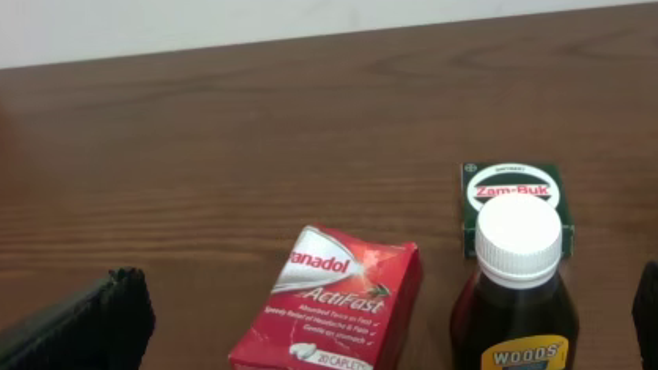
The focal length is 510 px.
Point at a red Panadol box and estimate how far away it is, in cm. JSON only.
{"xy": [331, 314], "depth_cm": 24.7}
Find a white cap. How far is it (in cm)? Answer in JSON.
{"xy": [518, 238], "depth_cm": 17.6}
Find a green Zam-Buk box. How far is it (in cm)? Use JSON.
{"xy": [512, 177], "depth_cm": 32.8}
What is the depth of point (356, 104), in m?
0.479
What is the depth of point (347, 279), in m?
0.264
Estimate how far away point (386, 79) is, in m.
0.513
